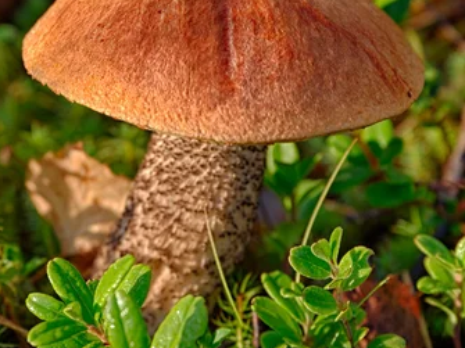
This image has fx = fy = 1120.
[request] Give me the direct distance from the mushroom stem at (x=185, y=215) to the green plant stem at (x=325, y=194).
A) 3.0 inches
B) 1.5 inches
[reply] B)
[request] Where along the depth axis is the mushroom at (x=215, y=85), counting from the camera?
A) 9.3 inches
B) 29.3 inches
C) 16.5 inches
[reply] A)
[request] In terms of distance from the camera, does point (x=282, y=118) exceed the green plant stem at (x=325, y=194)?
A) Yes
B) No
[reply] B)
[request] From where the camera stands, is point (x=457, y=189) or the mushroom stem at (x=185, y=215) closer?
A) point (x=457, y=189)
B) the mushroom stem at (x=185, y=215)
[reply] B)
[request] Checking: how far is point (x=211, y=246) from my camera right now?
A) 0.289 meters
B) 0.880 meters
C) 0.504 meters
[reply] A)
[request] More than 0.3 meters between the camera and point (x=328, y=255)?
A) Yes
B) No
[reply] B)
